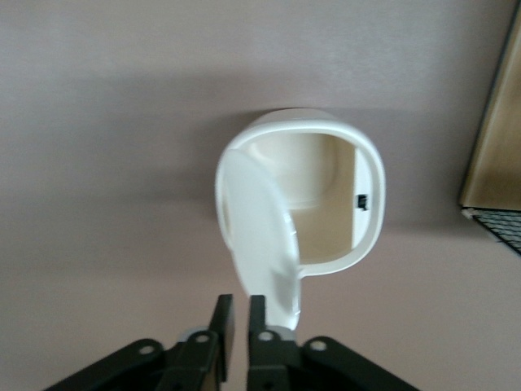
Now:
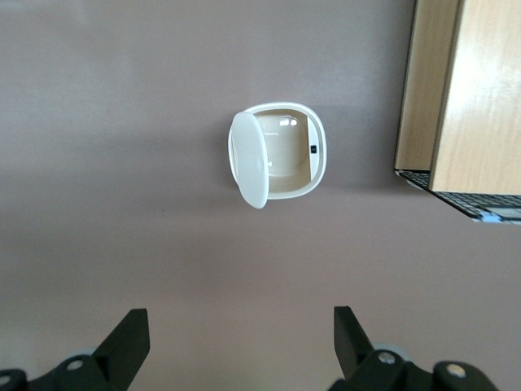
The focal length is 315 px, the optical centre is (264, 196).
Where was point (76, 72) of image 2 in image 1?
out of view
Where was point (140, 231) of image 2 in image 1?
[98, 272]
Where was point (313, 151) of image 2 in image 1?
[362, 204]
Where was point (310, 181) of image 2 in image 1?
[352, 248]
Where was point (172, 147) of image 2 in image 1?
[135, 162]
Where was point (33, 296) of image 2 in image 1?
out of view
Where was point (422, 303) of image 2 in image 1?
[473, 369]
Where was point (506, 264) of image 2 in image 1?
out of view
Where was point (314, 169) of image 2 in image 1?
[360, 230]
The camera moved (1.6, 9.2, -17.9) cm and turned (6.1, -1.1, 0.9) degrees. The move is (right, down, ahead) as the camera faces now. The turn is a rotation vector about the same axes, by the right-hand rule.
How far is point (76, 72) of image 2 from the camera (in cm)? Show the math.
In image 1: out of view, so can't triangulate
Depth by eye ≈ 55.5 cm
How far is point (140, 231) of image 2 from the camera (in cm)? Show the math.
In image 1: (98, 272)
Lens distortion: small
Without the rotation = (98, 272) rotated by (-6.1, 1.1, -0.9) degrees = (102, 310)
Shift in y = 310 − 231 = 79 px
Pixels from centre = 310 − 196 = 114 px
Depth = (focal length × move down − pixels from centre × move ahead) ÷ shift = (315 × 9.2 − 114 × (-17.9)) ÷ 79 = (2898 − (-2040.6)) ÷ 79 = 4938.6 ÷ 79 = 62.5 cm
